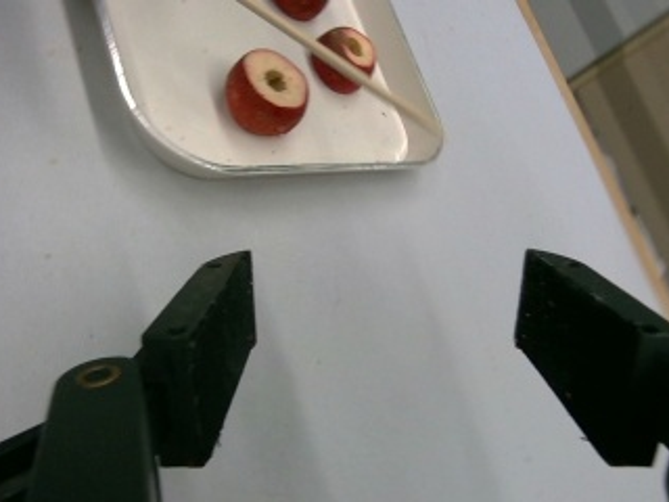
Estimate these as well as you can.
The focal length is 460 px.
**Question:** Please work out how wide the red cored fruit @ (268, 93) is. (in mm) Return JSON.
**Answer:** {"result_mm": 29}

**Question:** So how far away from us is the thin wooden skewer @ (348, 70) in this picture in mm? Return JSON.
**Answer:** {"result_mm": 200}

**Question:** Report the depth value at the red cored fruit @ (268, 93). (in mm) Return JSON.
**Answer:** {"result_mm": 161}

